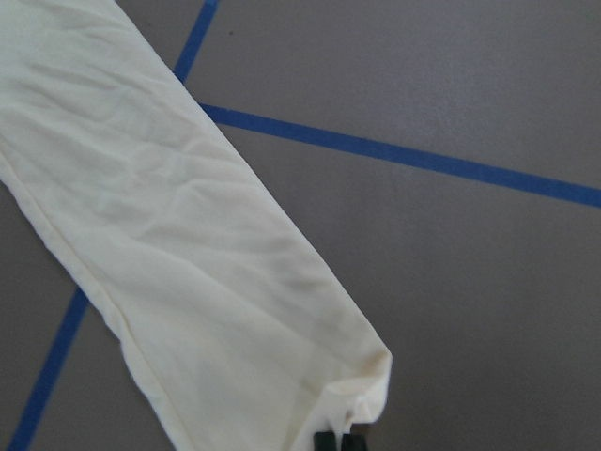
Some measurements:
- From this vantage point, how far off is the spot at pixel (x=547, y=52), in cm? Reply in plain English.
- 25.1 centimeters from the camera.
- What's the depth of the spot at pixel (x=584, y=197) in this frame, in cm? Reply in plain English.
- Somewhere near 22.1 centimeters.
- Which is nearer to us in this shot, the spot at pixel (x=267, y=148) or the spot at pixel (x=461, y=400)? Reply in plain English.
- Should be the spot at pixel (x=461, y=400).
